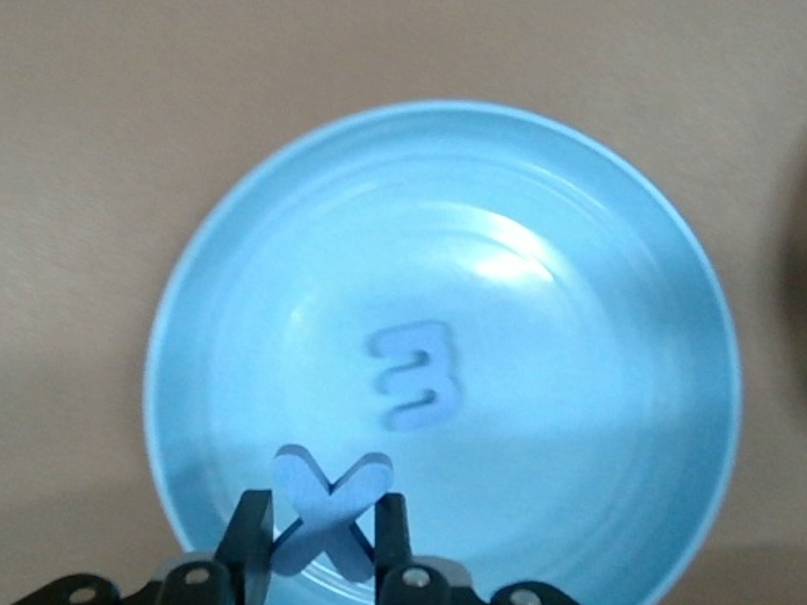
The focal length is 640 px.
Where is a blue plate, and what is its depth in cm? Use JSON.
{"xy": [449, 288], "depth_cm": 22.9}
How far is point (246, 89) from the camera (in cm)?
22.6
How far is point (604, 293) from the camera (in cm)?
22.6
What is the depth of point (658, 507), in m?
0.222
